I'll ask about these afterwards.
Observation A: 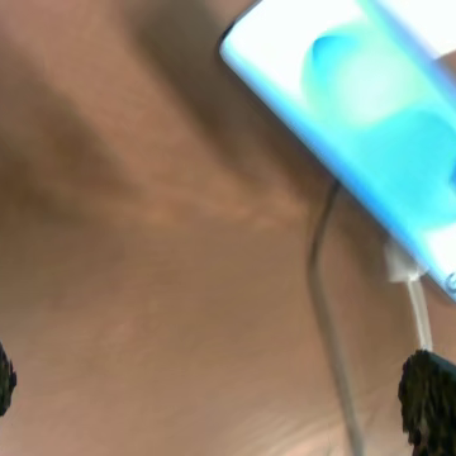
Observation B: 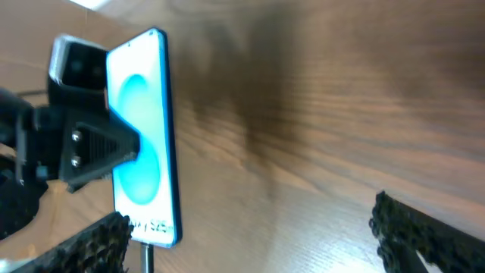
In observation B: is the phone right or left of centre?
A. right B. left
B
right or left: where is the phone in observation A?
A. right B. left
A
